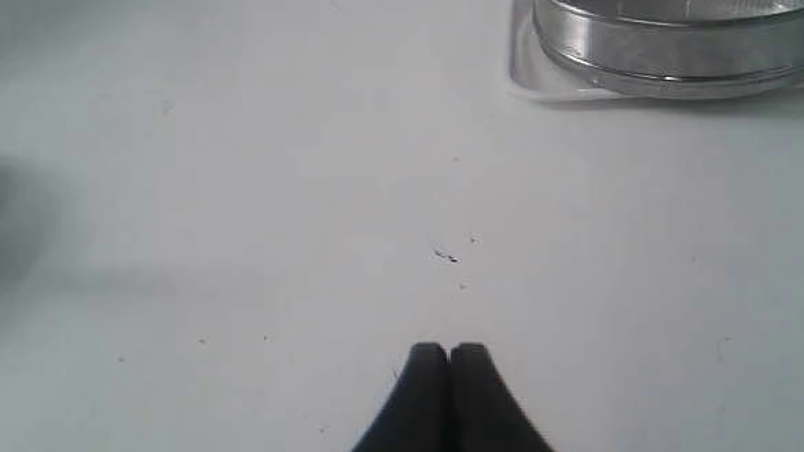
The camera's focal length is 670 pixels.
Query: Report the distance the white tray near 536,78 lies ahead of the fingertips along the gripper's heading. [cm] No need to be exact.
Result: 33 centimeters
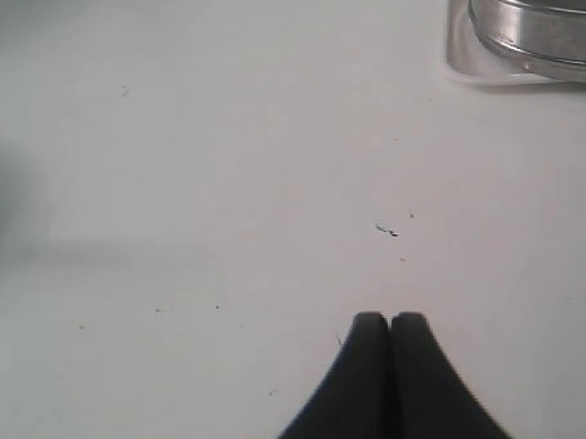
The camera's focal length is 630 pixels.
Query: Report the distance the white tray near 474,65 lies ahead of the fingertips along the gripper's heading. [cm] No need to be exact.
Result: 33 centimeters
